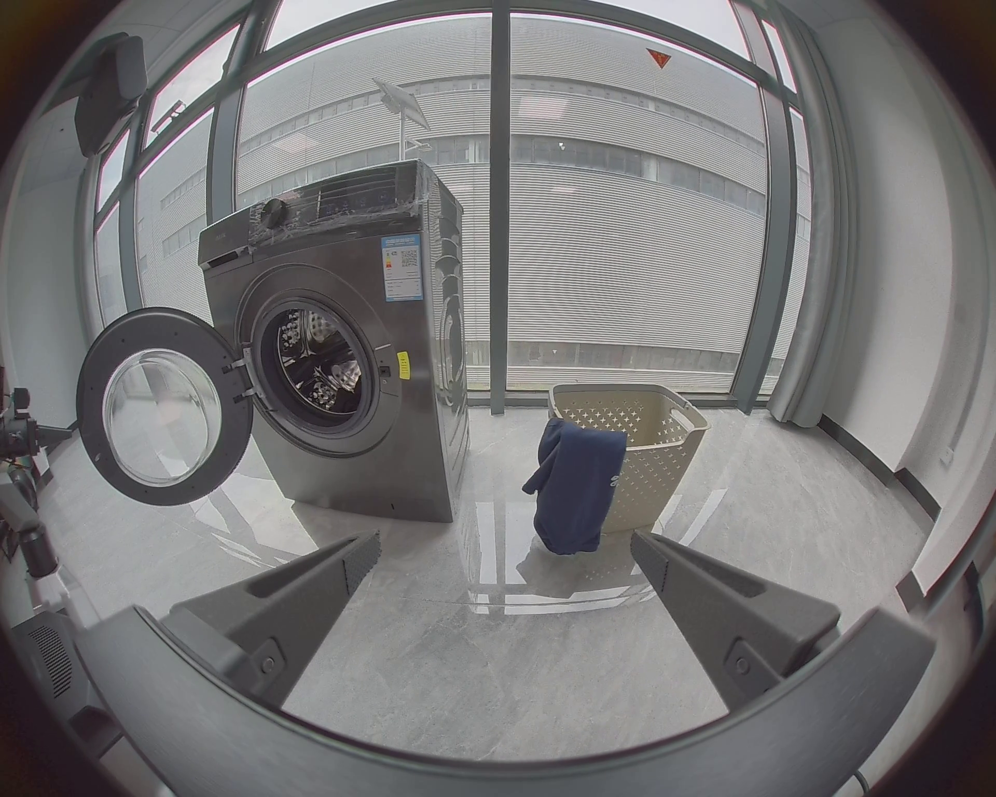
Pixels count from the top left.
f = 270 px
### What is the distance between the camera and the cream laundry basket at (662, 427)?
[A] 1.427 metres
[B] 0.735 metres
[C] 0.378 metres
B

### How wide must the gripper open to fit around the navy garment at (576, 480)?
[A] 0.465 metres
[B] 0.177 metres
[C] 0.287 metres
B

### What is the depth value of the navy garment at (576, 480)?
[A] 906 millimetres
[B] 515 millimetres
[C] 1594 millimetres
B

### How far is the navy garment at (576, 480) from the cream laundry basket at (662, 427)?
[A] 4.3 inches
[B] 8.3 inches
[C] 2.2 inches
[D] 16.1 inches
D

